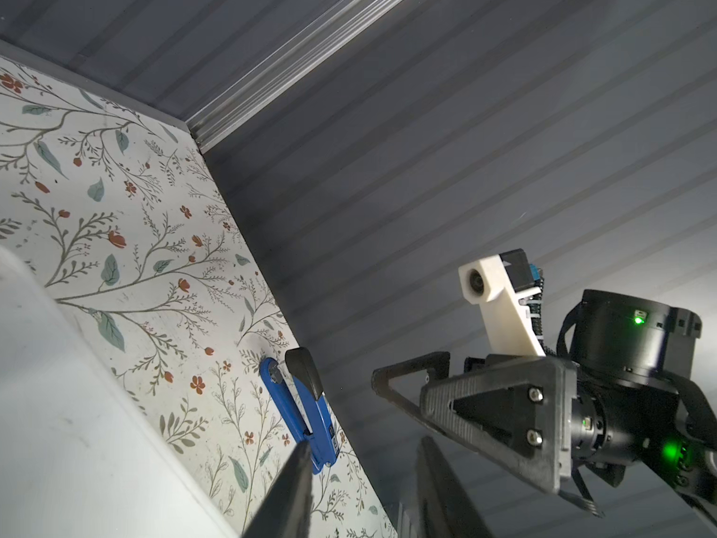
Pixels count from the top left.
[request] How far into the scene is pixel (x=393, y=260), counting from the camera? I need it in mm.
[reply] 542 millimeters.
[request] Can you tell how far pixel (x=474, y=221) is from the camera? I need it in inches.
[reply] 20.1 inches.
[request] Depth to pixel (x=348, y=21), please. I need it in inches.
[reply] 19.8 inches.
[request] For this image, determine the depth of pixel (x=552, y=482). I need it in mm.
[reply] 162 millimeters.
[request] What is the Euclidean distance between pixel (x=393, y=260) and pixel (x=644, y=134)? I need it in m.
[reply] 0.401 meters.
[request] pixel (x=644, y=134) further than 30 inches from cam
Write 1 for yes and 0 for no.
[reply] 0
